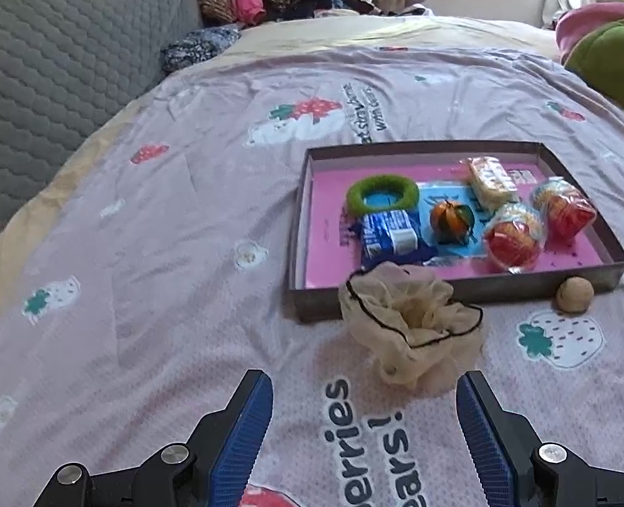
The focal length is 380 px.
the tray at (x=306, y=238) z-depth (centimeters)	36.9
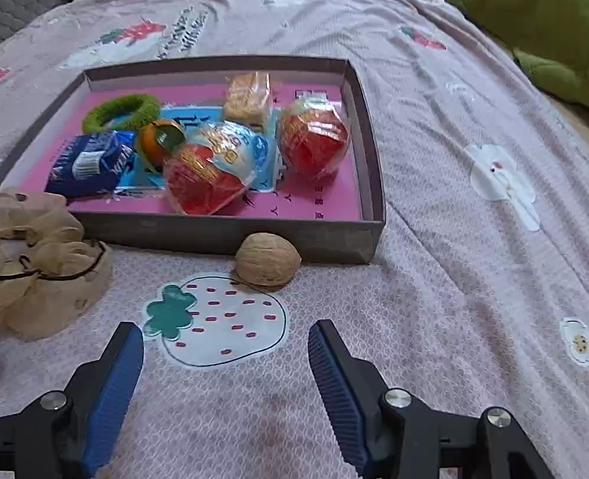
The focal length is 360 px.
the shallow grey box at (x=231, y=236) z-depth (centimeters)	20.3
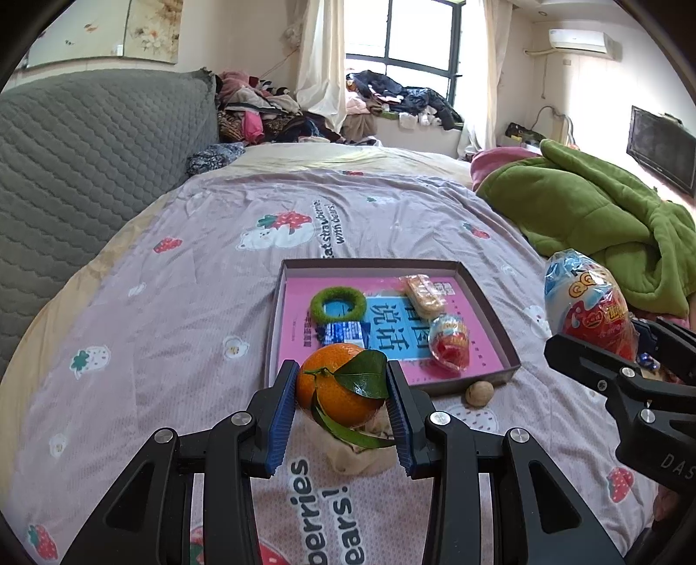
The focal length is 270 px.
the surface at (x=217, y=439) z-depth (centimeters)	6.4
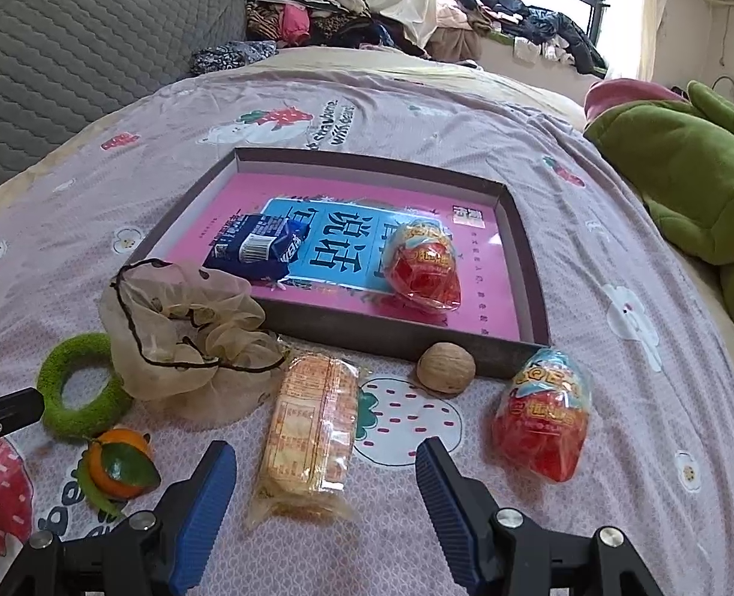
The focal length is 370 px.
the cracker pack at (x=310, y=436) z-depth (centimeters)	15.0
